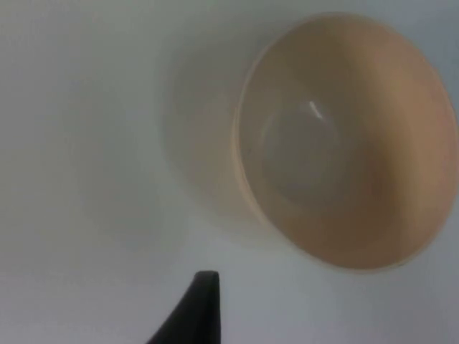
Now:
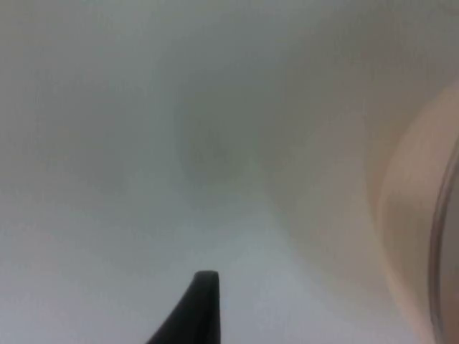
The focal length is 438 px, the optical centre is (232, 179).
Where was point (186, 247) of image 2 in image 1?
[124, 197]
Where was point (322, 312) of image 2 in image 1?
[224, 238]
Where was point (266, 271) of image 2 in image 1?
[181, 211]
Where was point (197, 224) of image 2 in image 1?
[130, 181]
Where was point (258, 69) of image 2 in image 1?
[158, 83]
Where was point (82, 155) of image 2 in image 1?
[50, 141]
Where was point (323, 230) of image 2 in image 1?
[216, 181]
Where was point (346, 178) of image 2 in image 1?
[226, 146]
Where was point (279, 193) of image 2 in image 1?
[182, 158]
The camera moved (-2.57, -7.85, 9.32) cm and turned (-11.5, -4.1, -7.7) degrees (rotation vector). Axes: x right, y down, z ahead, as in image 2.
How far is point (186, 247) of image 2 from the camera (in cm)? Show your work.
Match in image 1: (124, 197)
Lens distortion: small
Corrected for the turn = (124, 197) rotated by (11.5, 4.1, 7.7) degrees = (160, 96)
Parallax in y = 96 - 247 = -151 px
Pixels from centre = 96 - 179 = -83 px
Depth = (focal length · move down - pixels from centre · move ahead) / parallax = (438 · (-7.85) - (-83) · 9.32) / (-151) = (-3438.3 - (-773.56)) / (-151) = -2664.74 / (-151) = 17.6 cm
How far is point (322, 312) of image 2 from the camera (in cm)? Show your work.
Match in image 1: (224, 238)
Lens distortion: small
Corrected for the turn = (224, 238) rotated by (11.5, 4.1, 7.7) degrees = (253, 150)
Parallax in y = 150 - 312 = -162 px
Pixels from centre = 150 - 179 = -29 px
Depth = (focal length · move down - pixels from centre · move ahead) / parallax = (438 · (-7.85) - (-29) · 9.32) / (-162) = (-3438.3 - (-270.28)) / (-162) = -3168.02 / (-162) = 19.6 cm
